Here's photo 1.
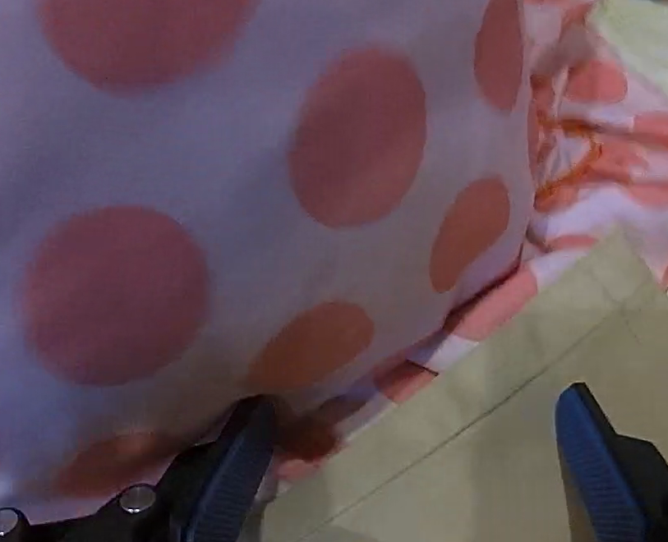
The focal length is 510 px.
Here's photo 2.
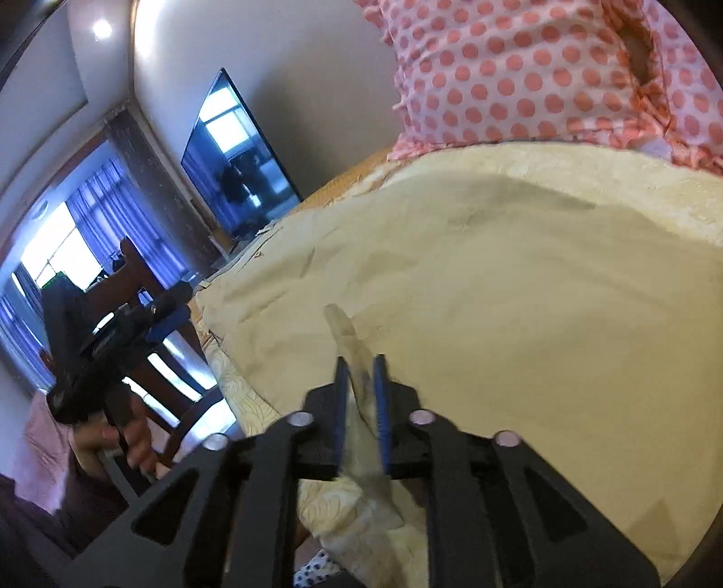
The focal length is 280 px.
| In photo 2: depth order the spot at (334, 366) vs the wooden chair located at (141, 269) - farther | The wooden chair located at (141, 269) |
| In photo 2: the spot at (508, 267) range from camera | 14.8 cm |
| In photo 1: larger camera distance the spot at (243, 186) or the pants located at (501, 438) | The pants located at (501, 438) |
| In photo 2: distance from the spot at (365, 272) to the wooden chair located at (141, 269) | 71.5 cm |
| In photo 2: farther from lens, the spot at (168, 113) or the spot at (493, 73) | The spot at (168, 113) |
